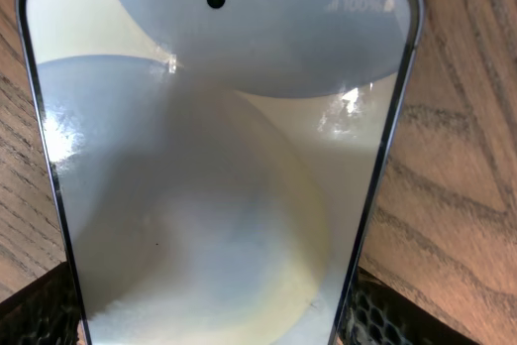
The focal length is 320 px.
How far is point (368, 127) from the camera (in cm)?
6.7
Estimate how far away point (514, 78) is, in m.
0.071
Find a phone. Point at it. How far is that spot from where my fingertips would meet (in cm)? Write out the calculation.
Where the fingertips would meet: pixel (213, 281), depth ≈ 9.5 cm
Phone: pixel (217, 92), depth ≈ 6.5 cm
Forward = object depth − fingertip depth = 6.5 − 9.5 = -3.0 cm
Right of the fingertips ≈ 0.1 cm
Down from the fingertips ≈ -4.9 cm
Total distance = √(forward² + right² + down²) = √((-3.0)² + 0.1² + (-4.9)²) = 5.7 cm
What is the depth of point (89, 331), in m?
0.093
